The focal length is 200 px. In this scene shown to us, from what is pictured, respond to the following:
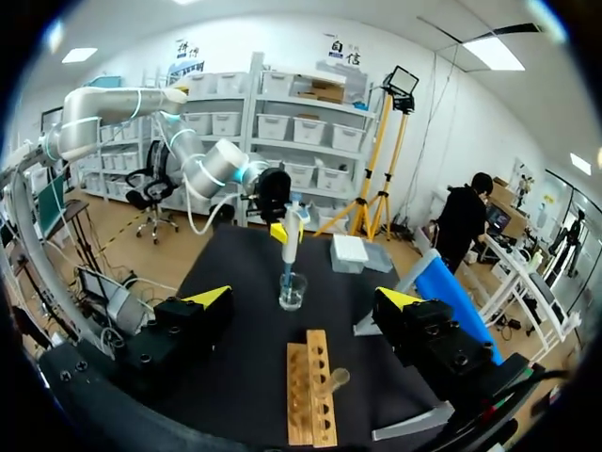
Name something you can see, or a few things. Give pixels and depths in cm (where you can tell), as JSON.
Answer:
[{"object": "tube", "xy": [335, 379], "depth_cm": 17.0}, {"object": "beaker", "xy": [292, 292]}, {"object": "rack", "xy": [309, 386]}]

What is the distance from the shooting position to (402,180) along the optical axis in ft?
7.578

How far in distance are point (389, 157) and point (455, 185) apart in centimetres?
127.0

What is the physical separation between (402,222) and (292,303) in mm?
2553

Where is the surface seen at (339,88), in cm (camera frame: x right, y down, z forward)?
(33.8, -130.3, 163.4)

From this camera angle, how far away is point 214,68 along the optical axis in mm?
1684

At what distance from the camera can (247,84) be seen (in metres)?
1.411

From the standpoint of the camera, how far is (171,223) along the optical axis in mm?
1780

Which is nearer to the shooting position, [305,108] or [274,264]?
[274,264]

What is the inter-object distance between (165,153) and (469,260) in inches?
150.45

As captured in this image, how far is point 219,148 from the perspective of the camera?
0.451m

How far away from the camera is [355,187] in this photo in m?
2.153

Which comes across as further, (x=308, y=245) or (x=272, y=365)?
(x=308, y=245)

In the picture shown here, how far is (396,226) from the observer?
100.58 inches

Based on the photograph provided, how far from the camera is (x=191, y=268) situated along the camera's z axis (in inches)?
20.56

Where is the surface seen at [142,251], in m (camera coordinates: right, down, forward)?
(-1.568, 0.309, 1.425)

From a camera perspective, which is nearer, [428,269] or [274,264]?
[428,269]

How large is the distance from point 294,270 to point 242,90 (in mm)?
1733
